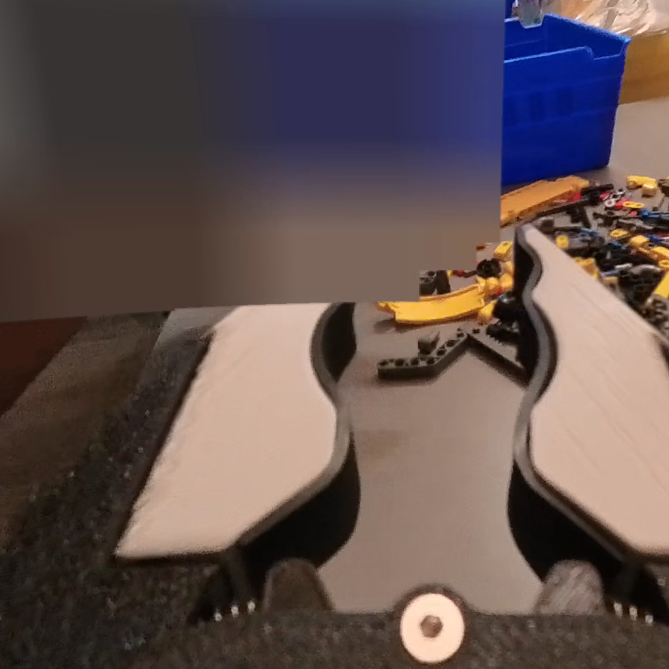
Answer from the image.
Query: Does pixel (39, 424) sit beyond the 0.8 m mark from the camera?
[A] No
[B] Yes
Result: [B]
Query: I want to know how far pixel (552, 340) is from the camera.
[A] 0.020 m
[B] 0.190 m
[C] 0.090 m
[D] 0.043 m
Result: [C]
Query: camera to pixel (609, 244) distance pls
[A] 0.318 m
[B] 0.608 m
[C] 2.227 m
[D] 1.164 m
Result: [A]
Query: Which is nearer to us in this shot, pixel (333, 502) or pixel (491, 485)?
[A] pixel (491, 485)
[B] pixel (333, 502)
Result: [B]
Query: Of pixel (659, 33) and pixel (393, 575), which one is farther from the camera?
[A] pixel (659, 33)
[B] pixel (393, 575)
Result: [A]
